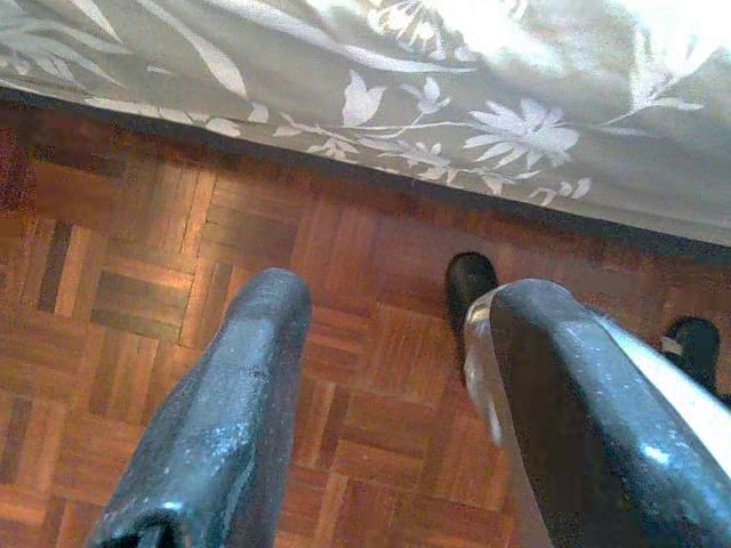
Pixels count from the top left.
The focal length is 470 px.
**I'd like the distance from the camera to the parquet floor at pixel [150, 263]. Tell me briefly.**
The parquet floor at pixel [150, 263] sits 66.6 cm from the camera.

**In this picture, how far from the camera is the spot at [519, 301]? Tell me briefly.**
The spot at [519, 301] is at a depth of 9.1 cm.

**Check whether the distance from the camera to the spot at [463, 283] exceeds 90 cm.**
No

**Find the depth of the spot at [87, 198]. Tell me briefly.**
The depth of the spot at [87, 198] is 65.7 cm.

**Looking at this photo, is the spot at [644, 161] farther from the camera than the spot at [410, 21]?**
Yes

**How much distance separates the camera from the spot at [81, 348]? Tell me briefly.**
From where the picture was taken, the spot at [81, 348] is about 68.0 cm away.

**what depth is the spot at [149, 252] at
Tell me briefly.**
Seen from the camera, the spot at [149, 252] lies at a depth of 66.4 cm.

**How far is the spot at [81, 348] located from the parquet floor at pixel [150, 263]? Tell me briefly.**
From the spot at [81, 348] to the parquet floor at pixel [150, 263] it is 16.8 cm.

